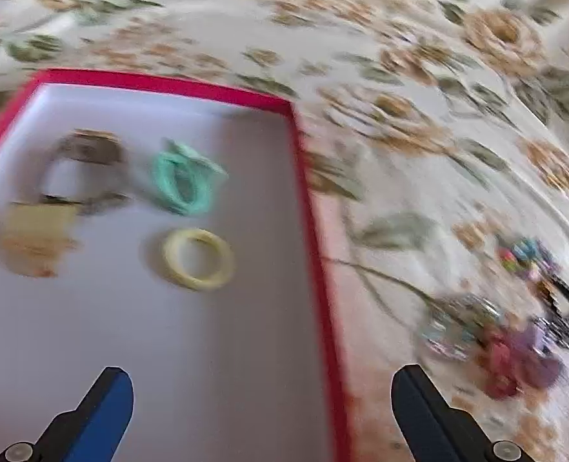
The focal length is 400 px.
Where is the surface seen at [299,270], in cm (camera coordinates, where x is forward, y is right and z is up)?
(23.1, 0.9, -2.3)

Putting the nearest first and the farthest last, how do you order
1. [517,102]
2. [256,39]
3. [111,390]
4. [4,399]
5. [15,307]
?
[111,390] → [4,399] → [15,307] → [256,39] → [517,102]

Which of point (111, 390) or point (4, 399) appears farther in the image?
point (4, 399)

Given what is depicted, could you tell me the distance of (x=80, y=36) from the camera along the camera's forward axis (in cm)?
36.5

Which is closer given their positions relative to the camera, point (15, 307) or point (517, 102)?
point (15, 307)

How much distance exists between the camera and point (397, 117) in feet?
1.245

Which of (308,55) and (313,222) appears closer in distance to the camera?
(313,222)

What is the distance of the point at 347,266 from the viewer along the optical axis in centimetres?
24.9

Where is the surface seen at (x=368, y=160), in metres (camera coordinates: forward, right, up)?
(0.327, 0.070, 0.060)

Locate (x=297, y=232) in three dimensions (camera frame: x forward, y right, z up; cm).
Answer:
(24.8, 0.8, -0.1)

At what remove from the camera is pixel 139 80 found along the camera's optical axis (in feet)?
0.942

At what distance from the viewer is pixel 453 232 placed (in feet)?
0.974

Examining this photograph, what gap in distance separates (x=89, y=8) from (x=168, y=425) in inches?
17.84

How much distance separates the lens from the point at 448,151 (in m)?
0.369

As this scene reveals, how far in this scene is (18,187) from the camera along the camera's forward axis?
21.4 centimetres

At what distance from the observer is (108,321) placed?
0.181 m

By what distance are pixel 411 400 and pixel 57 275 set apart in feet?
0.597

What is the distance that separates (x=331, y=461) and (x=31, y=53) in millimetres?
450

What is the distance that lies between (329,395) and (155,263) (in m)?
0.116

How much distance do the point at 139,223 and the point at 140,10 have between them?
327 millimetres

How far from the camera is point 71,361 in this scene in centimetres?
16.2

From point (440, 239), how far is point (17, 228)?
28.2 cm

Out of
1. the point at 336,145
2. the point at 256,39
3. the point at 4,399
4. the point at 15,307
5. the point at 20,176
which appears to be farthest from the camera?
the point at 256,39
